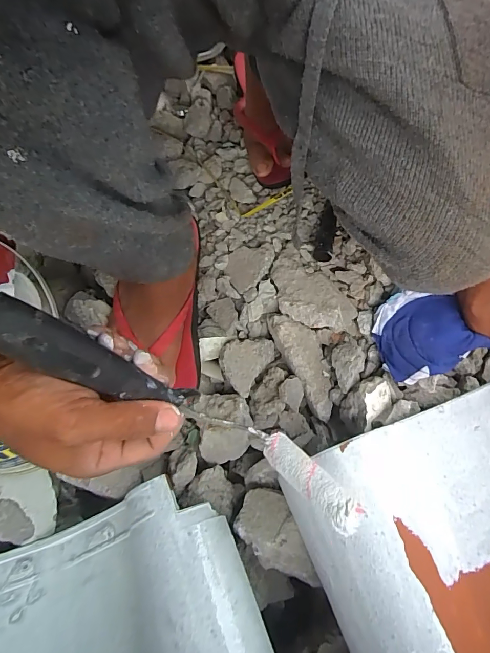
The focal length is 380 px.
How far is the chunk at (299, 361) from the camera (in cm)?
47.8
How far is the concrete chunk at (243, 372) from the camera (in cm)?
49.6
